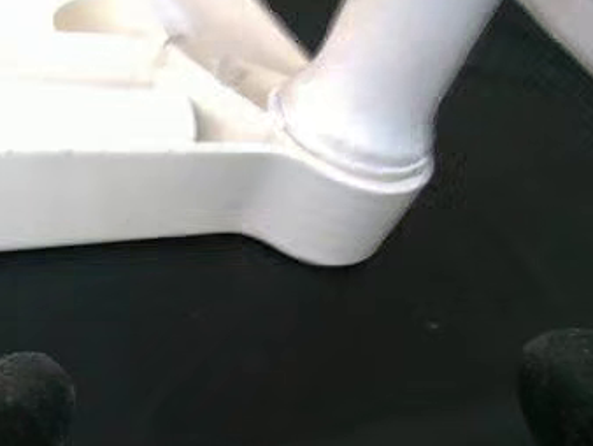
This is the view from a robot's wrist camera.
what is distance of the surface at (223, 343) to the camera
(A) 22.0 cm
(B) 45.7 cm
(A)
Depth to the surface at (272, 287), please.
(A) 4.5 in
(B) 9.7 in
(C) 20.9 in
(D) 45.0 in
(B)
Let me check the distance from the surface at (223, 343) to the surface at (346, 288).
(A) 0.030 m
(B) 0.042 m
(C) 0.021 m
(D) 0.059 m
(D)
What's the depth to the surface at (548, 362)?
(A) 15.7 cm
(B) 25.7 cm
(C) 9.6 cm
(C)
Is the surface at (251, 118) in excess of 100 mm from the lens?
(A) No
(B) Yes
(B)
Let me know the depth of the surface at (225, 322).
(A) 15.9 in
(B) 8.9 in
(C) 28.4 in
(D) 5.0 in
(B)
